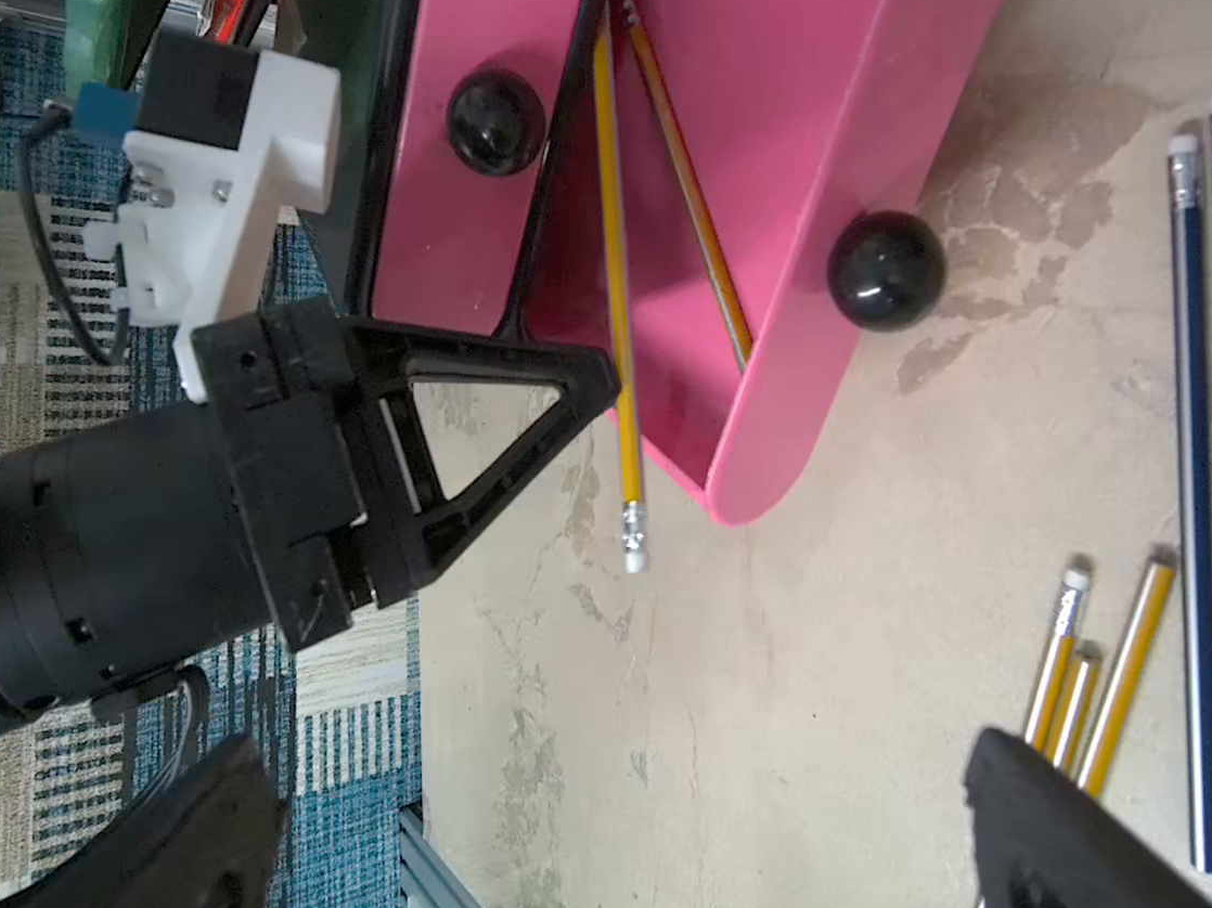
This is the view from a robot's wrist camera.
Would a 1 centimetre slot accommodate the black knob at (495, 109) widthwise?
Answer: No
The black knob at (495, 109) to the yellow pencil at (604, 37), how far? (Unit: cm)
Answer: 6.4
